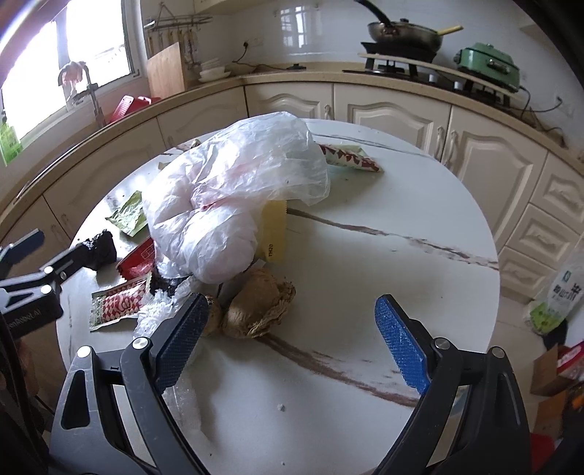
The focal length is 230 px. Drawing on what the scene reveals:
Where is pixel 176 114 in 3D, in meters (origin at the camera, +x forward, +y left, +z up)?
(0.597, 0.376, 0.400)

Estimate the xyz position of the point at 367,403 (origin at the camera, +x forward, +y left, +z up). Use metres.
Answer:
(0.087, -0.040, -0.086)

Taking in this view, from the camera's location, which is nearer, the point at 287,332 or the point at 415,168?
the point at 287,332

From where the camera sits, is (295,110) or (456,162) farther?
(295,110)

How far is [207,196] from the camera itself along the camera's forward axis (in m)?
0.122

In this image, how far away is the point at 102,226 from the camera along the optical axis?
0.230 metres

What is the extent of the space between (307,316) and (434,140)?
2.327 ft

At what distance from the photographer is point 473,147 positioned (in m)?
0.487

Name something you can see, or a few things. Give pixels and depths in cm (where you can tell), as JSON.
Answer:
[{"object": "clear plastic bag", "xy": [234, 205]}, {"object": "brown crumpled wad", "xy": [261, 307], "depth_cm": 11.6}]

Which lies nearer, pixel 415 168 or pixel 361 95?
pixel 415 168

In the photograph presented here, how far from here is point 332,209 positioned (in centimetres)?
20.1

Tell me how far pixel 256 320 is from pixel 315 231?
9.3 centimetres

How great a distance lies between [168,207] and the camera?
4.76 inches

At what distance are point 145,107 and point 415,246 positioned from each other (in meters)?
0.825

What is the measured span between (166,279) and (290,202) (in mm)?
131

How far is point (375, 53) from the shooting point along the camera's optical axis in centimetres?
54.9

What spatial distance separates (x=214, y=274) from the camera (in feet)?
0.357

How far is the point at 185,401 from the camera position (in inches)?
3.59
